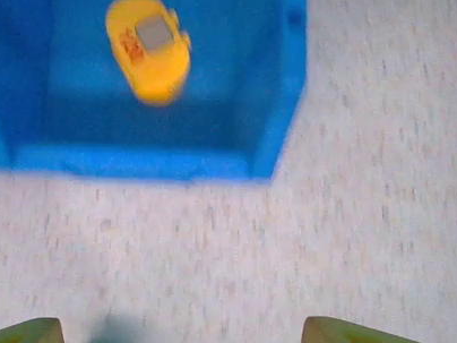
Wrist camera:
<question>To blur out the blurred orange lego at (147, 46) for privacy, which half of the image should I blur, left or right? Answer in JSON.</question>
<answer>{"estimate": "left"}</answer>
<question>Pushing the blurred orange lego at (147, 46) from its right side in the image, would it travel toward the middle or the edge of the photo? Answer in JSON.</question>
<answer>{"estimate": "the edge"}</answer>
